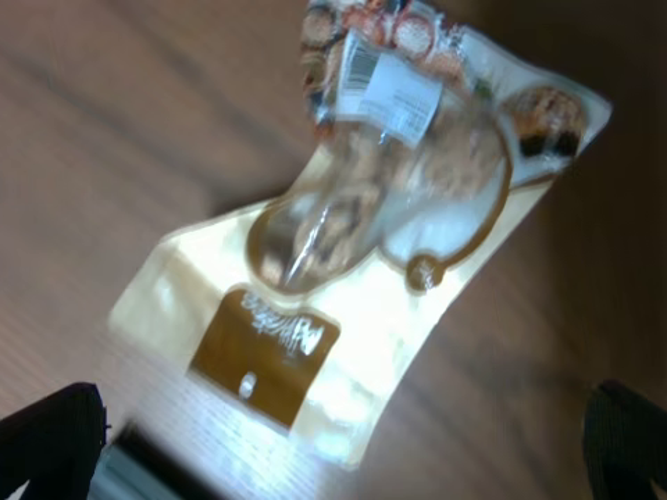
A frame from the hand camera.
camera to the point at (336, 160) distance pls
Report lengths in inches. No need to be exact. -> 8 inches
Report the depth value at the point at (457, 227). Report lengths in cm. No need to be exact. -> 24 centimeters
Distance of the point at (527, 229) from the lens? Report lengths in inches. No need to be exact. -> 10 inches
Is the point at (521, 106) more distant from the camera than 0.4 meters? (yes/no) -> No
